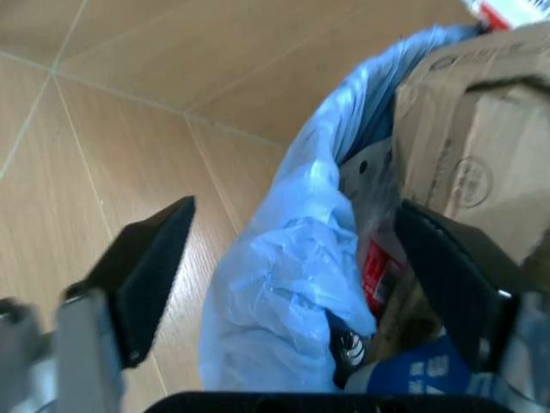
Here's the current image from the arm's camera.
I want to know how far the spot at 32,22 is from the camera. Answer: Roughly 43.6 centimeters
Distance of the spot at 76,175 from the lens? Answer: Roughly 38.0 centimeters
Would the spot at 111,107 be more than 20 centimeters from the camera in this shot? (Y/N) Answer: Y
What depth does the camera see the spot at 108,104 at? Answer: Roughly 41.2 centimeters
Depth to the spot at 163,335, please. Answer: Roughly 34.3 centimeters
